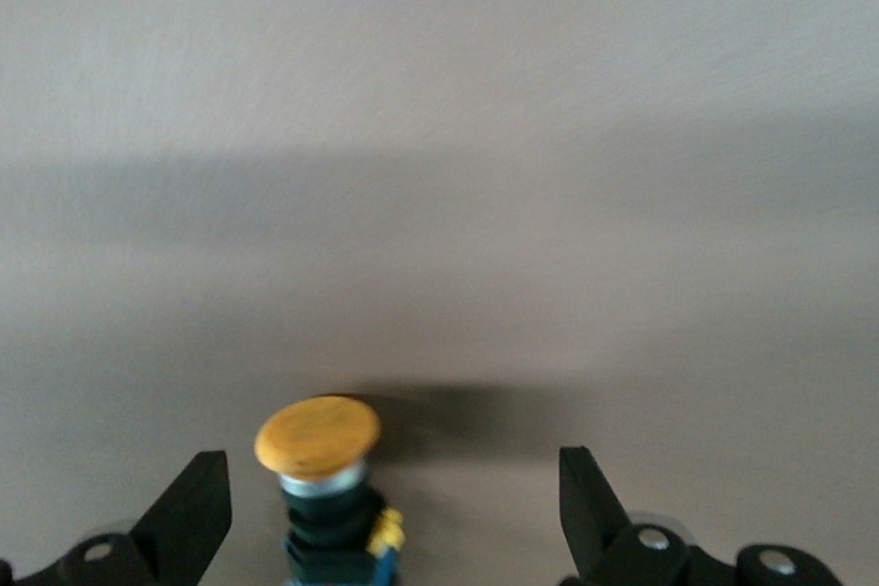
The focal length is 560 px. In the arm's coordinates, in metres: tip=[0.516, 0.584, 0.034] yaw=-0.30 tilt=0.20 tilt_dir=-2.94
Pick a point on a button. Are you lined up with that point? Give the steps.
Button: at (321, 471)
Spot straight below the gripper: (418, 400)
Error right in the image ≈ -0.024 m
Error up in the image ≈ -0.010 m
Image right, in the arm's axes = (cos(yaw), sin(yaw)) = (cos(-0.30), sin(-0.30)) = (0.955, -0.296)
Image up, in the arm's axes = (-sin(yaw), cos(yaw)) = (0.296, 0.955)
Move = error right × image right + error up × image up = -0.024 × (0.955, -0.296) + (-0.010) × (0.296, 0.955) = (-0.026, -0.002) m
Goal = tip + move = (0.516, 0.584) + (-0.026, -0.002) = (0.490, 0.582) m
Length of the move = √((-0.026)² + (-0.002)²) = 0.026 m
Lined up (within 0.02 m)? 0.026 ≥ 0.02, so no
